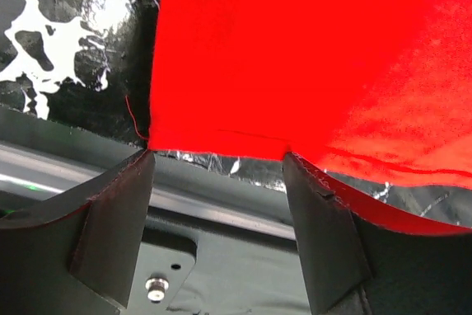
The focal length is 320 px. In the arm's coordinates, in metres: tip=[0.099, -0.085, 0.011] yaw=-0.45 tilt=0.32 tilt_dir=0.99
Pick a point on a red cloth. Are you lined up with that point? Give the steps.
Red cloth: at (320, 39)
Spot straight below the gripper: (217, 156)
Gap right in the image ≈ 0.039 m
Gap up in the image ≈ 0.058 m
Image right, in the arm's axes = (cos(yaw), sin(yaw)) = (cos(-0.45), sin(-0.45)) = (0.900, -0.435)
Image up, in the arm's axes = (-sin(yaw), cos(yaw)) = (0.435, 0.900)
Move = gap right × image right + gap up × image up = 0.039 × (0.900, -0.435) + 0.058 × (0.435, 0.900) = (0.060, 0.035) m
Target = tip + move = (0.099, -0.085) + (0.060, 0.035) = (0.159, -0.050) m
Length of the move = √(0.060² + 0.035²) = 0.069 m
Lined up (within 0.02 m)? 0.069 ≥ 0.02, so no
